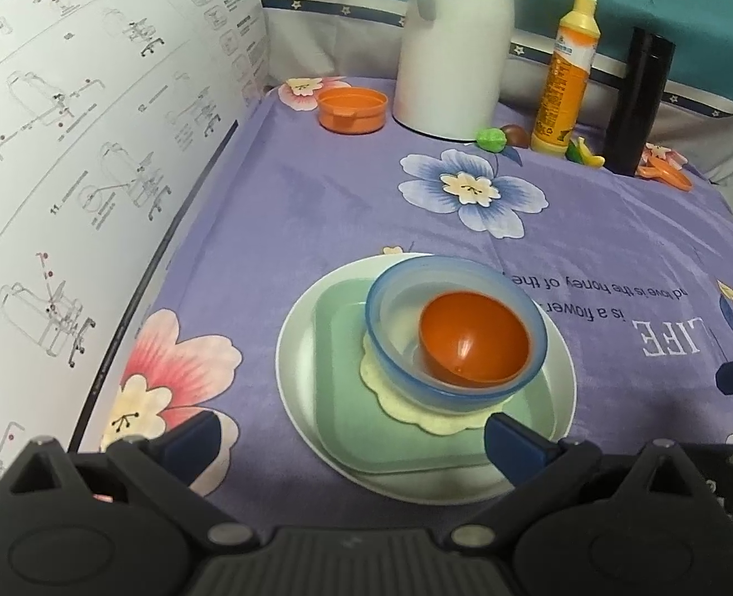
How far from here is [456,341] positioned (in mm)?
240

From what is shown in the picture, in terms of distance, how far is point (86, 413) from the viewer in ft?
0.824

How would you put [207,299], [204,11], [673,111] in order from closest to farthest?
1. [207,299]
2. [204,11]
3. [673,111]

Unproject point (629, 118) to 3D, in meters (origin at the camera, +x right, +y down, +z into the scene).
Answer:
(0.377, -0.259, 0.463)

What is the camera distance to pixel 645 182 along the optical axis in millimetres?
504

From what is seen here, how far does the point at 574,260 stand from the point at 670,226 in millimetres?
229

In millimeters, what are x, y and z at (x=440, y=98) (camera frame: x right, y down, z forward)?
(95, -252, 475)

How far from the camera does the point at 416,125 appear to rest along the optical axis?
1.678 ft

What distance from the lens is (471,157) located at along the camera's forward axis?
481 mm

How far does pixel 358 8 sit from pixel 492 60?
0.239 meters

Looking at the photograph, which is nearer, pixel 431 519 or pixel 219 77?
pixel 431 519

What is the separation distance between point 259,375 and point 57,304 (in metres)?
0.165

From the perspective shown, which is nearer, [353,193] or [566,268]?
[566,268]

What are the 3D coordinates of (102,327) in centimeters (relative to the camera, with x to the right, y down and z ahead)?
(-20.7, 2.2, 27.6)

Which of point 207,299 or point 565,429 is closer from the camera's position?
point 565,429

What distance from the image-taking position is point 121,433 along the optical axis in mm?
215

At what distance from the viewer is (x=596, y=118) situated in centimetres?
57.2

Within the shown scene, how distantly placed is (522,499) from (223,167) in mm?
427

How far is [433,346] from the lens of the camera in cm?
23.2

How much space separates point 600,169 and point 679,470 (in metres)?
0.563

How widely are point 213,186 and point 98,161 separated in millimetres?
130

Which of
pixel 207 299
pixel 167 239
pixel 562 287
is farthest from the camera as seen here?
pixel 167 239

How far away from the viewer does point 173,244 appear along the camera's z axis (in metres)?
0.360
